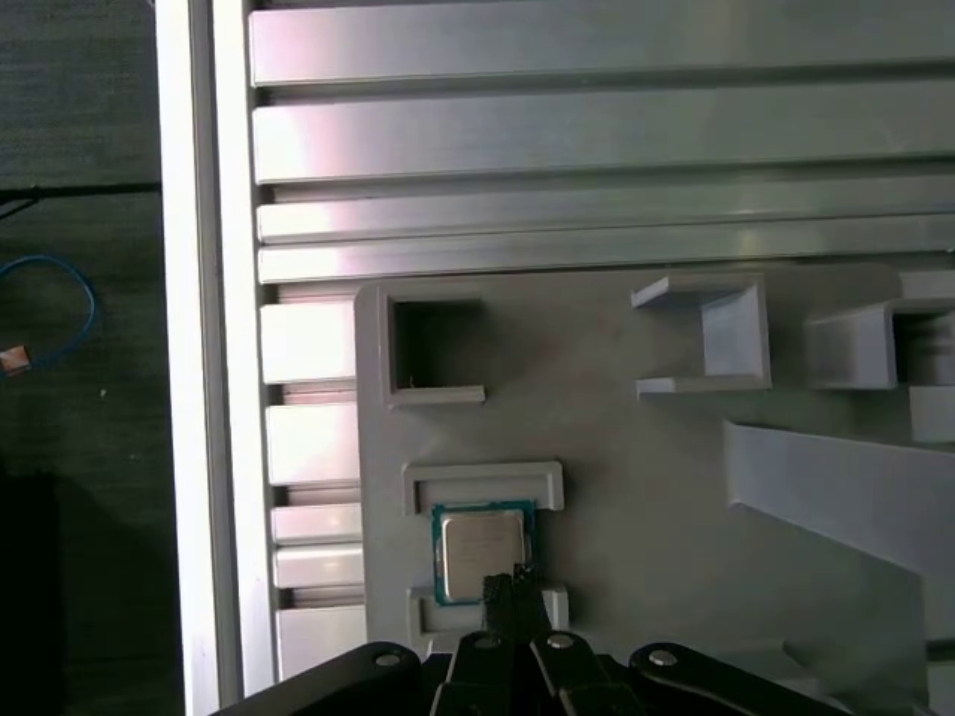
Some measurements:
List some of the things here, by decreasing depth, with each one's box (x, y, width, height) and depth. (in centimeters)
1. gray plastic fixture board: [355, 264, 570, 428]; 22.9 cm
2. computer processor chip: [434, 503, 99, 101]; 21.1 cm

